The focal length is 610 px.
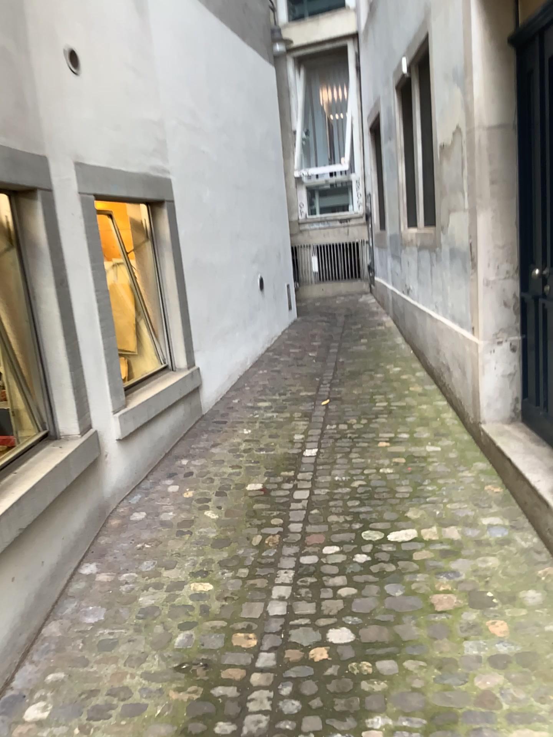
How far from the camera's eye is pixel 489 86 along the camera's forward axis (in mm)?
3111

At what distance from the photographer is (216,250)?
493 cm

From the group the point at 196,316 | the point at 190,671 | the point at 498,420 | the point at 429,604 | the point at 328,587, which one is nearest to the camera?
the point at 190,671

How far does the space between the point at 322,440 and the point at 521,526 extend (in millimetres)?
1419

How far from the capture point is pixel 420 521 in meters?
2.87

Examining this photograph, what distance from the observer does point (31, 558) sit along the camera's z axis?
7.72 feet

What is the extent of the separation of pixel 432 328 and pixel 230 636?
9.69 ft

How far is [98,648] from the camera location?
2277 millimetres

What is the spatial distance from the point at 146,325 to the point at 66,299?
4.50ft

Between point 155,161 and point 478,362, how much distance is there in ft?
7.77

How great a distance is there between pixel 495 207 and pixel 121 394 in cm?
229

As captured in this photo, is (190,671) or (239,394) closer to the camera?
(190,671)

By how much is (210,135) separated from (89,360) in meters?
2.70

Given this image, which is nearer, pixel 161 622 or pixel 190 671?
pixel 190 671

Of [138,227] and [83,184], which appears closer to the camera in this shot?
[83,184]

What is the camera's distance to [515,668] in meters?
1.98

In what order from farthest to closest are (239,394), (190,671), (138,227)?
(239,394)
(138,227)
(190,671)

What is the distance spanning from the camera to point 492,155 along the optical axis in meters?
3.18

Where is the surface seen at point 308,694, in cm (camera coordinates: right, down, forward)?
(11, 109, 199)

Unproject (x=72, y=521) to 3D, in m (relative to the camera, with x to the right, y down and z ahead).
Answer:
(-0.93, 0.73, 2.79)

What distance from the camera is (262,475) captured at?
3502mm

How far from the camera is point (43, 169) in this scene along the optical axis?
2656mm

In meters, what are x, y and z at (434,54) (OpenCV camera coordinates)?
(0.99, -1.90, 3.80)
